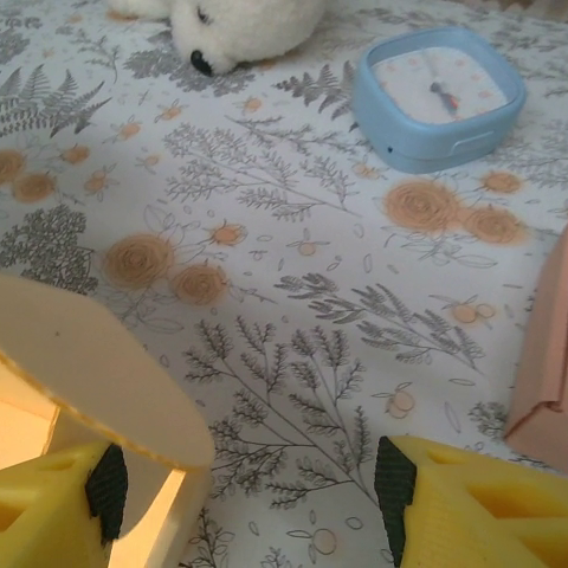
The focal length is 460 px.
With the least rotation, the arm should get the paper box at (565, 419) off the edge of the image. Should the camera yaw left or right? Return JSON.
=> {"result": "left"}
If the camera swivels sideways, in which direction, left or right, does the paper box at (565, 419) get centred before it is lost? Return JSON.
=> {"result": "right"}
